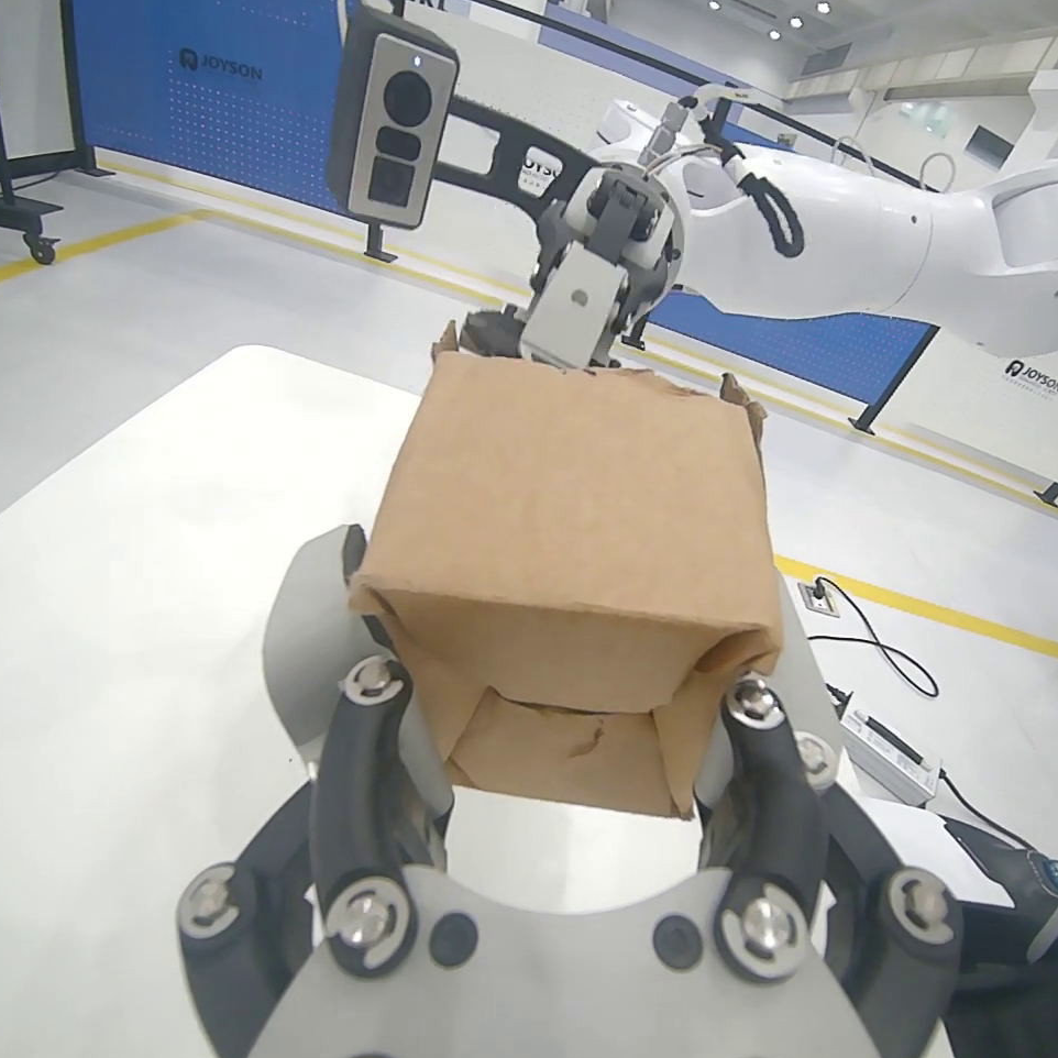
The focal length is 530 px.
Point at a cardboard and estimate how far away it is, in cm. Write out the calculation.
Location: (564, 571)
Endpoints: (366, 551), (780, 612)
Size in pixels = √((780 - 366)² + (612 - 551)²) = 418 px
Real size ≈ 7.2 cm
Distance from the camera = focal length · real size / size in pixels = 530 · 7.2 / 418 = 9.1 cm
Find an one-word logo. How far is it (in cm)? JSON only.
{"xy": [193, 58], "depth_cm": 216.4}
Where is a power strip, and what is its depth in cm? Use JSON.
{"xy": [906, 772], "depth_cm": 115.3}
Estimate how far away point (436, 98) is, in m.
0.184
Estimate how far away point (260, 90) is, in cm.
225.4
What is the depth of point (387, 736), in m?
0.083
